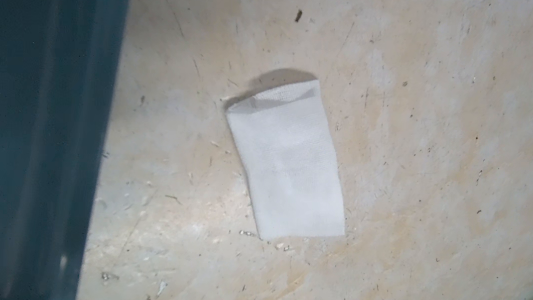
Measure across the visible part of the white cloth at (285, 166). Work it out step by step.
Physical size ≈ 4.9 cm
Endpoints: (247, 175), (335, 155)
Size in pixels = √((335 − 247)² + (175 − 155)²) = 90 px
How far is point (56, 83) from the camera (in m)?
0.116
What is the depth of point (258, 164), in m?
0.162
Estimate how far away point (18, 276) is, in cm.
13.3
